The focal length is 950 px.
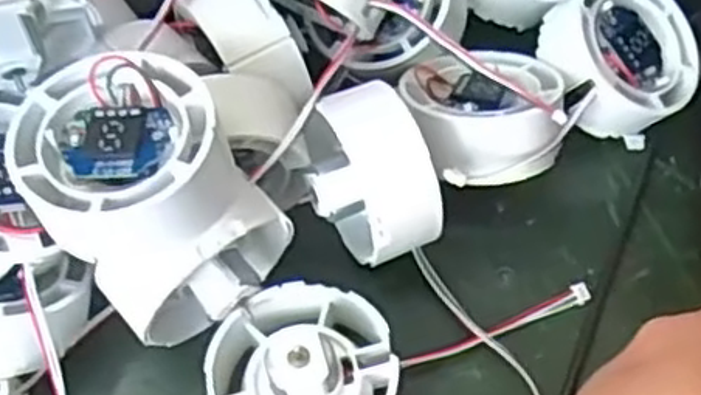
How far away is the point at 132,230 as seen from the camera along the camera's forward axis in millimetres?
247

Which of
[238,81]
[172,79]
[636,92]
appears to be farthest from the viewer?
[636,92]

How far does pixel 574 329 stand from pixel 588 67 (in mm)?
87

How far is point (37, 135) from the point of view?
0.842 ft

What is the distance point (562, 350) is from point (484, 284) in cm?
3.3

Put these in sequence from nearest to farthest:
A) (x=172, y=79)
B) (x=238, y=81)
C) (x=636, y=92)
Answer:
(x=172, y=79) < (x=238, y=81) < (x=636, y=92)

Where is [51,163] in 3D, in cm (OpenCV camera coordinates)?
(-7.7, -0.9, 25.3)

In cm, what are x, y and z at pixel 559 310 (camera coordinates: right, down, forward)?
(6.8, 3.7, 30.5)

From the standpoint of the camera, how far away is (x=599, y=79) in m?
0.313

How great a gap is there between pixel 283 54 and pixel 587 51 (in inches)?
3.94

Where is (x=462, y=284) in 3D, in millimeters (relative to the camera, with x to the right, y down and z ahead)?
(37, 28, 310)

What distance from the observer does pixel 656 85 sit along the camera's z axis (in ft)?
1.073

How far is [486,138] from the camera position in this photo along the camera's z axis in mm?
297

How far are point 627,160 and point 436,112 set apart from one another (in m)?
0.083

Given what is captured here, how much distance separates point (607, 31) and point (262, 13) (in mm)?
116

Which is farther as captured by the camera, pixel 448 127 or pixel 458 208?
pixel 458 208

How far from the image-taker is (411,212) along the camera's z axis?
0.929ft

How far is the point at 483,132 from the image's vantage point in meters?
0.296

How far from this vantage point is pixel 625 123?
0.323 metres

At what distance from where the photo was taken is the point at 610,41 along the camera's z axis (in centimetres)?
32.1

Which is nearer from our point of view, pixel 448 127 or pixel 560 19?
pixel 448 127

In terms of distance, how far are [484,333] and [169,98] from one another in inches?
4.71

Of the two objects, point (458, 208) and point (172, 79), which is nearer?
point (172, 79)
